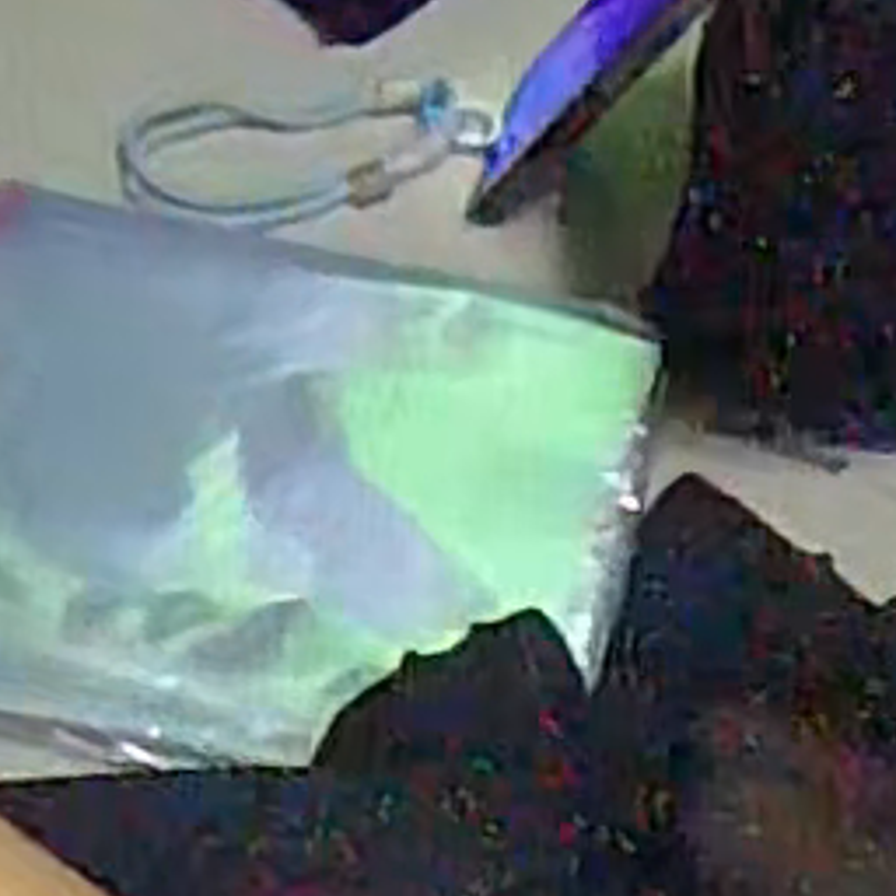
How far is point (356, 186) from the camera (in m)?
0.80
